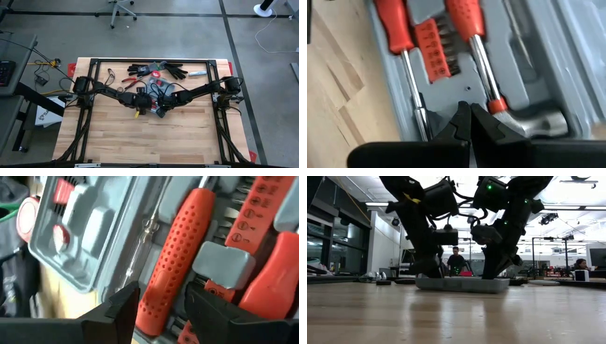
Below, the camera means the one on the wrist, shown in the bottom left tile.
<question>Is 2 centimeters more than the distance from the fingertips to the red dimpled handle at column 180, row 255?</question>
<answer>No</answer>
